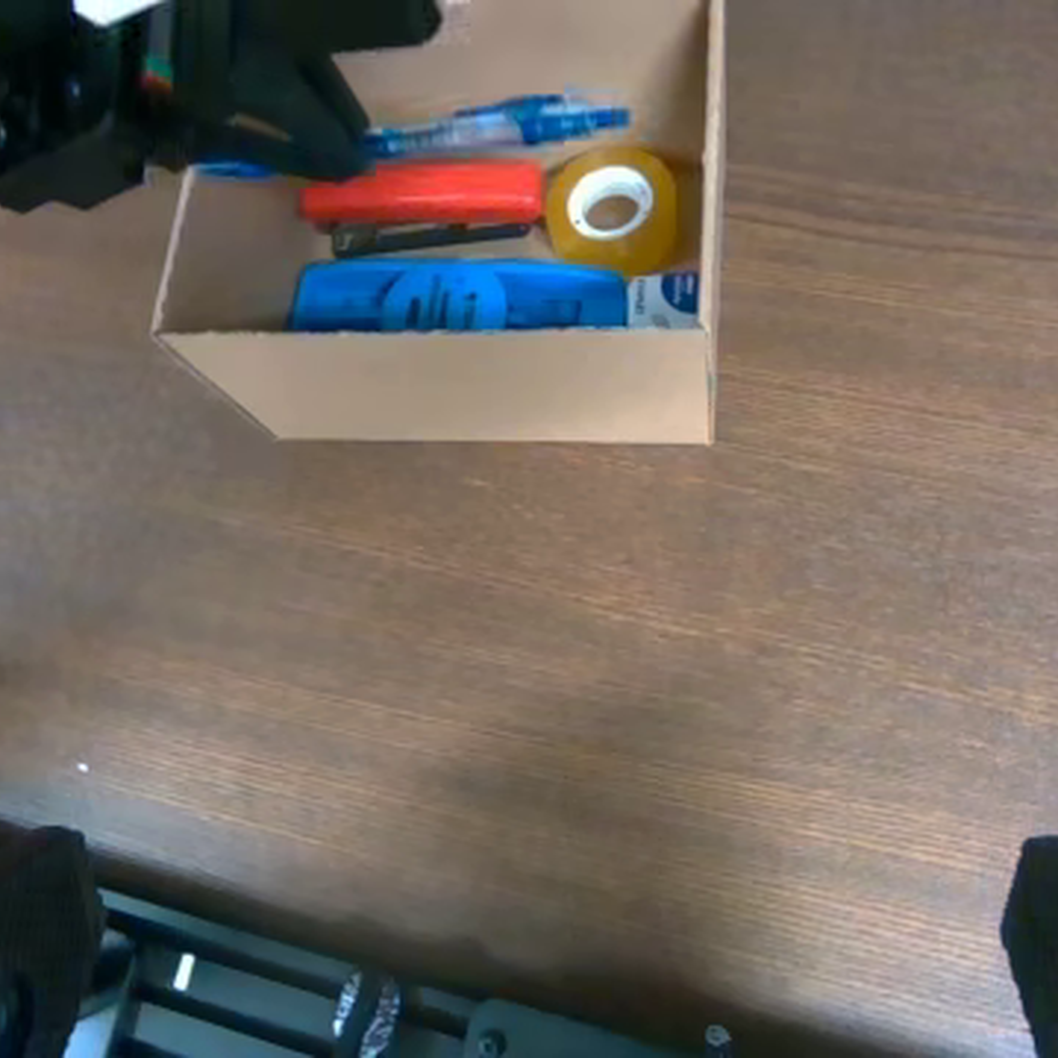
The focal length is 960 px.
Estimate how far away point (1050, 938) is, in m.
0.087
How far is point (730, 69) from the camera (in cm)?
43.9
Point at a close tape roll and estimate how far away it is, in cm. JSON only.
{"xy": [627, 245], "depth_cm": 40.3}
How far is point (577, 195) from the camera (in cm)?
41.1
